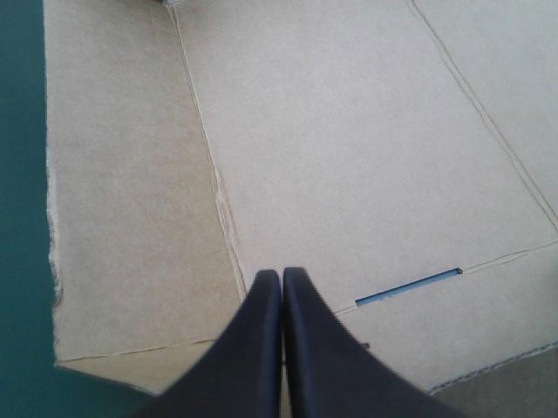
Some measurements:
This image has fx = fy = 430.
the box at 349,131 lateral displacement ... 49 millimeters right.
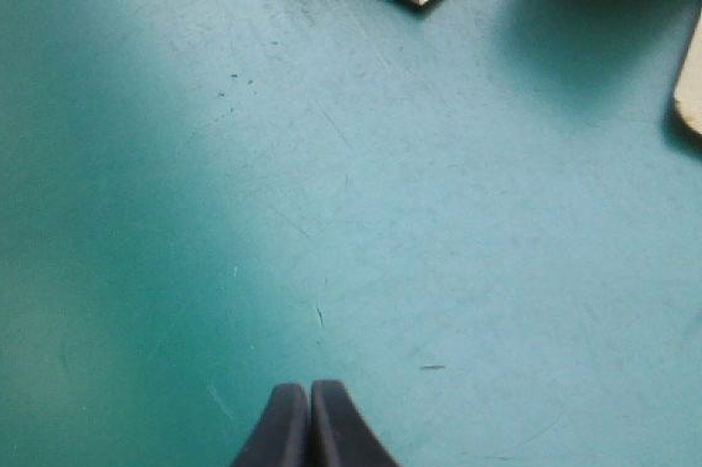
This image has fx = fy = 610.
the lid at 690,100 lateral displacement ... 177 millimeters right.
